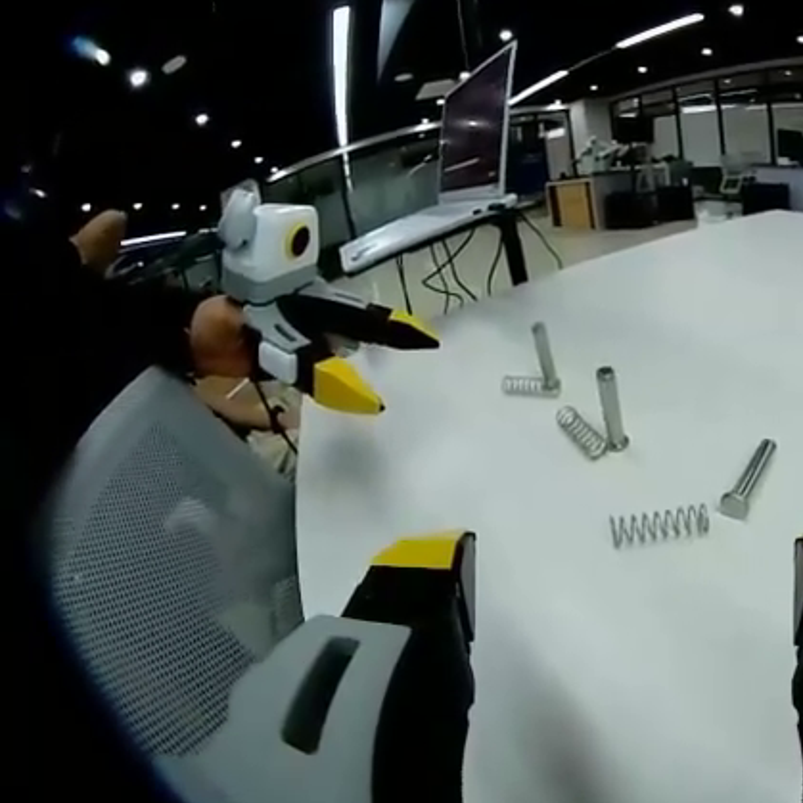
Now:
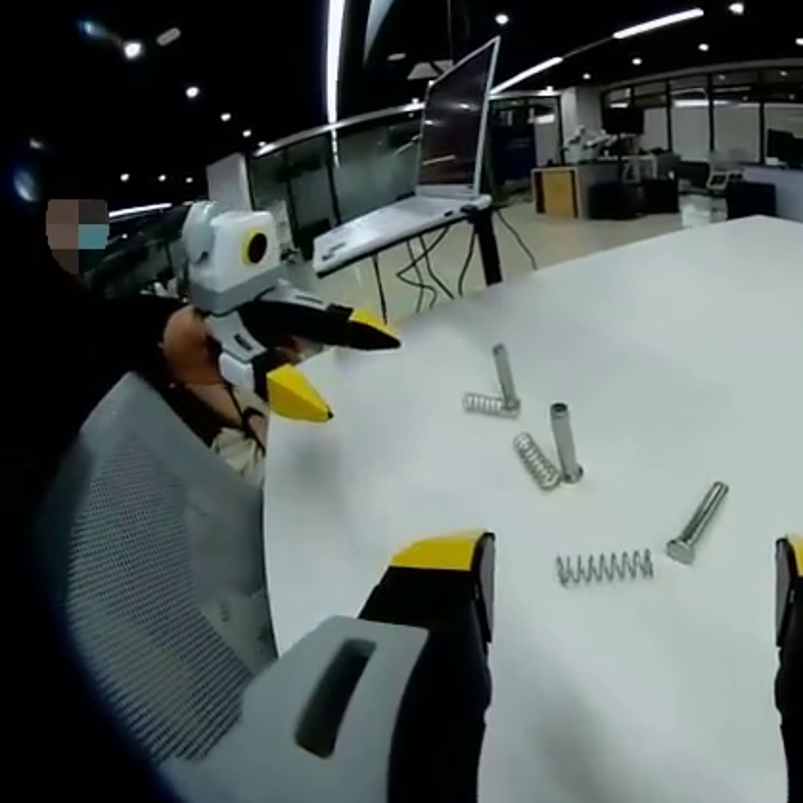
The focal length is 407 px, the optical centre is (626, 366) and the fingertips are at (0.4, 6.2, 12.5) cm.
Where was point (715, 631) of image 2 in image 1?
[761, 595]
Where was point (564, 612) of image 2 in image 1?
[610, 577]
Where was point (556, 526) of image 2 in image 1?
[605, 491]
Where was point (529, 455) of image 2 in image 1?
[574, 427]
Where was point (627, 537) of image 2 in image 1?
[679, 495]
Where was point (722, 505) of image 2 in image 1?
[770, 461]
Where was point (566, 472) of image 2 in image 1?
[612, 441]
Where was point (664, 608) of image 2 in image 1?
[714, 568]
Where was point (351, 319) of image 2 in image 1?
[391, 318]
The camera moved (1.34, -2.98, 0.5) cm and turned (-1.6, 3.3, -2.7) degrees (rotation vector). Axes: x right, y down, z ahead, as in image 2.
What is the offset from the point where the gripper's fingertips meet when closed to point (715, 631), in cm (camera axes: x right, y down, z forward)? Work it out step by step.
Same point in image 1: (761, 595)
Lens distortion: too large to triangulate
Estimated depth: about 16.9 cm
Right of the camera: about 4.4 cm
Down from the camera: about 13.3 cm
Offset = (right, down, depth) - fingertips = (4.4, 13.3, 16.9) - (0.4, 6.2, 12.5) = (4.0, 7.1, 4.4) cm
If I closed now, would that point be between the fingertips? no
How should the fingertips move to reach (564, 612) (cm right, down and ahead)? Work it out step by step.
Same point in image 1: (610, 577)
Lens distortion: too large to triangulate
Estimated depth: about 18.3 cm
Right of the camera: about -3.3 cm
Down from the camera: about 12.9 cm
Offset = (right, down, depth) - fingertips = (-3.3, 12.9, 18.3) - (0.4, 6.2, 12.5) = (-3.7, 6.7, 5.8) cm
If I closed now, would that point be between the fingertips? no
